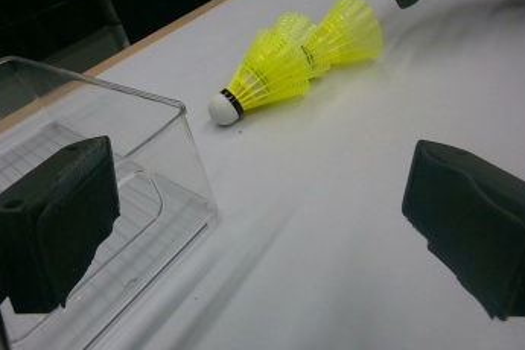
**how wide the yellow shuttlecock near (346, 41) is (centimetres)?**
approximately 5.9 cm

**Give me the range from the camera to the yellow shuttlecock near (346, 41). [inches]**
approximately 11.6 in

